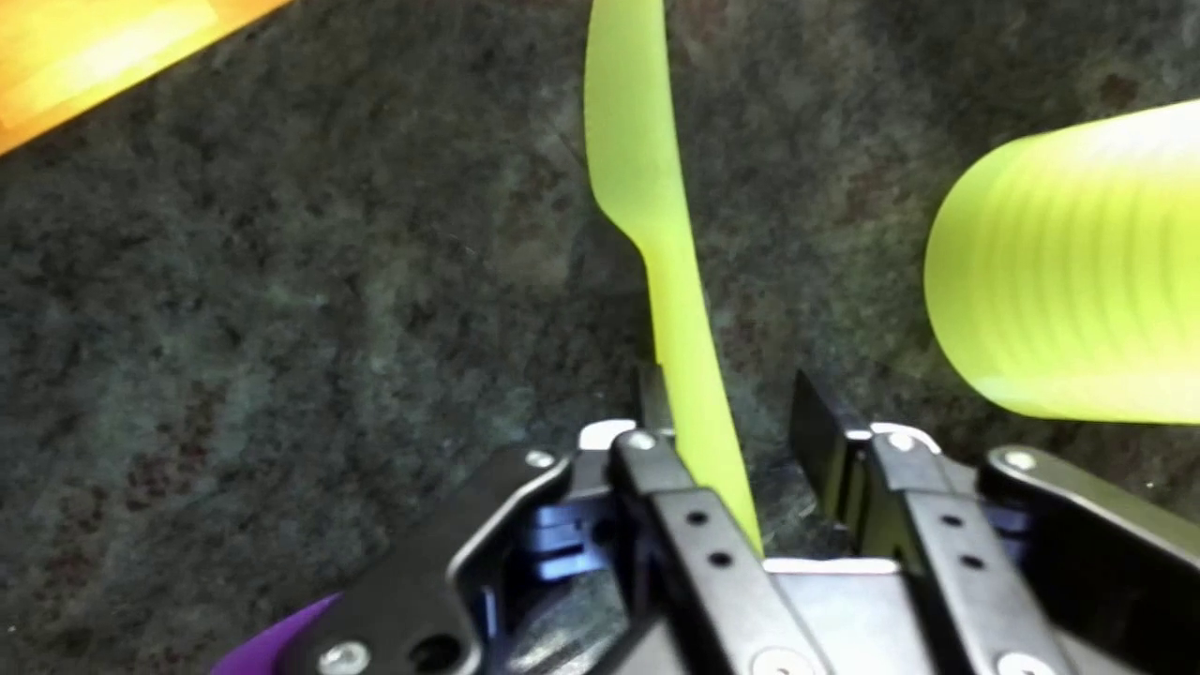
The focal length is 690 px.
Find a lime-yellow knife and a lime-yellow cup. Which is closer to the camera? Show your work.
Lime-yellow knife: pixel (635, 172), depth ≈ 17.0 cm
Lime-yellow cup: pixel (1064, 237), depth ≈ 14.2 cm
Comparison: 14.2 < 17.0
Closer to the camera: lime-yellow cup
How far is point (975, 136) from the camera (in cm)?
18.1
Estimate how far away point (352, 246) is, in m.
0.164
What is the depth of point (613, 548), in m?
0.116
